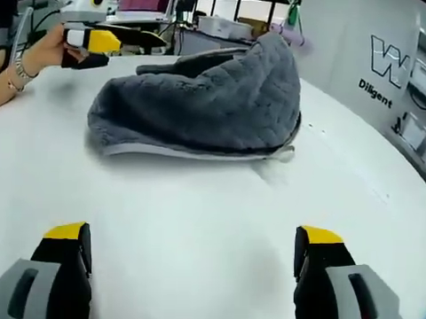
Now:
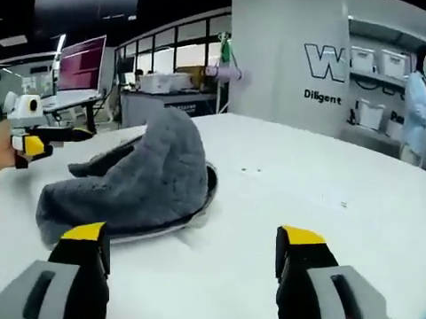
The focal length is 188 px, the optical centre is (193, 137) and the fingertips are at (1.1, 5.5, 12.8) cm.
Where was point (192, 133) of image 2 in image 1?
[291, 64]
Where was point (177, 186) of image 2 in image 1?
[271, 111]
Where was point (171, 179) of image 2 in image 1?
[265, 102]
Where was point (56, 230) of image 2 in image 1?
[113, 132]
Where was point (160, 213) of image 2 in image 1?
[244, 136]
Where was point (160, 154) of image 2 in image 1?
[264, 71]
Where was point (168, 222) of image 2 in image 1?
[251, 148]
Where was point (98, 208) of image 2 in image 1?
[178, 113]
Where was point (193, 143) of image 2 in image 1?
[292, 74]
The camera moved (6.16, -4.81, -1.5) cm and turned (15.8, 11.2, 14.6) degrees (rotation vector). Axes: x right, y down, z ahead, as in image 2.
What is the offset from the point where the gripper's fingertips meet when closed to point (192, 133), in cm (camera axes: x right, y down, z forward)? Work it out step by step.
Same point in image 1: (291, 64)
Lens distortion: too large to triangulate
Estimated depth ~ 24.3 cm
Right of the camera = (x - centre x) * depth / focal length = (192 - 193) * 24.3 / 188 = -0.1 cm
Down from the camera = (y - centre y) * depth / focal length = (133 - 137) * 24.3 / 188 = -0.5 cm
Offset = (right, down, depth) - fingertips = (-0.1, -0.5, 24.3) - (1.1, 5.5, 12.8) = (-1.2, -6.0, 11.5) cm
Would closing now pinch that exact spot? no
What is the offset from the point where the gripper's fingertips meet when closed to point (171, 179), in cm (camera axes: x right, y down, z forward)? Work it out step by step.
Same point in image 1: (265, 102)
Lens distortion: too large to triangulate
Estimated depth ~ 22.1 cm
Right of the camera = (x - centre x) * depth / focal length = (171 - 193) * 22.1 / 188 = -2.6 cm
Down from the camera = (y - centre y) * depth / focal length = (179 - 137) * 22.1 / 188 = 4.9 cm
Offset = (right, down, depth) - fingertips = (-2.6, 4.9, 22.1) - (1.1, 5.5, 12.8) = (-3.7, -0.6, 9.3) cm
Would closing now pinch that exact spot? no
